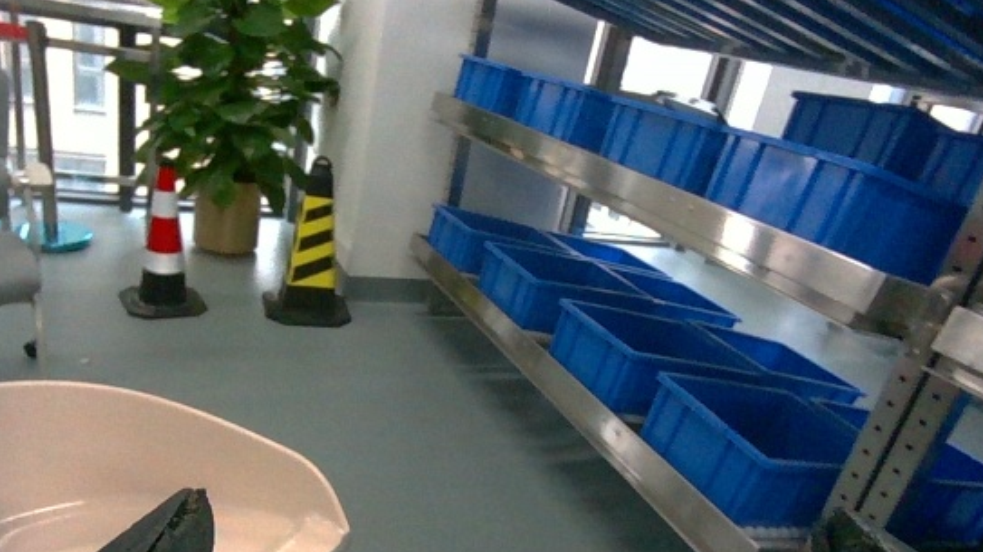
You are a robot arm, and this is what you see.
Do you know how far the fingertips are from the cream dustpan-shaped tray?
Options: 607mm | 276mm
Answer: 276mm
